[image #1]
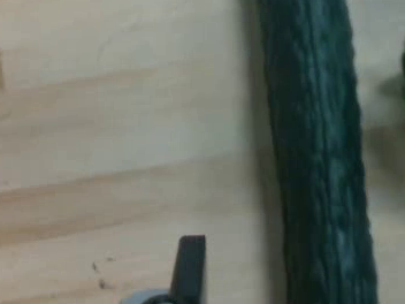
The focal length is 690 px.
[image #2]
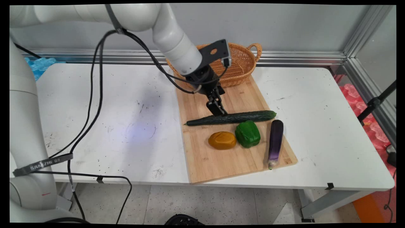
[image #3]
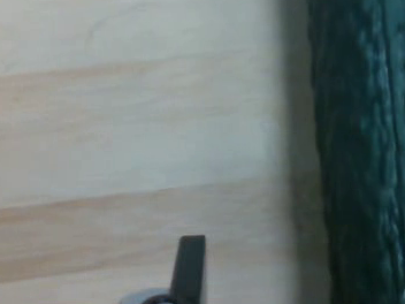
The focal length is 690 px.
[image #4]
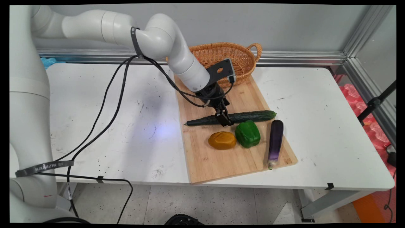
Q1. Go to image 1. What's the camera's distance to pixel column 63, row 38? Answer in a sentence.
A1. It's 33.0 centimeters away.

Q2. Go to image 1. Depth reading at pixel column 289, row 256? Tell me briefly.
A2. Around 27.0 centimeters.

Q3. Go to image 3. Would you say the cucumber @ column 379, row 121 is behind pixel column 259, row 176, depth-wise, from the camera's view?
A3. No.

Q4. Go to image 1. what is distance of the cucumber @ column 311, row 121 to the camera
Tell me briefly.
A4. 26.5 centimeters from the camera.

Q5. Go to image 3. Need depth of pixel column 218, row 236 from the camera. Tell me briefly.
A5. 22.6 centimeters.

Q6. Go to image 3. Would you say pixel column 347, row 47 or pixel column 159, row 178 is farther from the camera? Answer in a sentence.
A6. My answer is pixel column 159, row 178.

